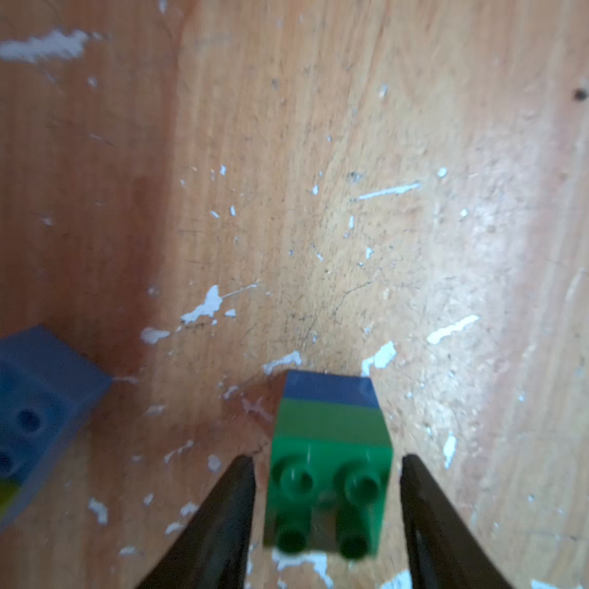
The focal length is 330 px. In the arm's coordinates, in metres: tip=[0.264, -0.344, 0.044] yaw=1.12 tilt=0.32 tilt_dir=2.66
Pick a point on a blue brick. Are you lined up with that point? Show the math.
Blue brick: pixel (21, 403)
Where the gripper would land: (325, 471)
Error right in the image ≈ -0.089 m
Error up in the image ≈ 0.018 m
Image right, in the arm's axes = (cos(yaw), sin(yaw)) = (cos(1.12), sin(1.12)) = (0.436, 0.900)
Image up, in the arm's axes = (-sin(yaw), cos(yaw)) = (-0.900, 0.436)
Move = error right * image right + error up * image up = -0.089 * (0.436, 0.900) + 0.018 * (-0.900, 0.436) = (-0.055, -0.072) m
Target = tip + move = (0.264, -0.344) + (-0.055, -0.072) = (0.209, -0.416) m
Distance to move = sqrt((-0.055)^2 + (-0.072)^2) = 0.091 m
Lined up (within 0.02 m)? 0.091 >= 0.02, so no
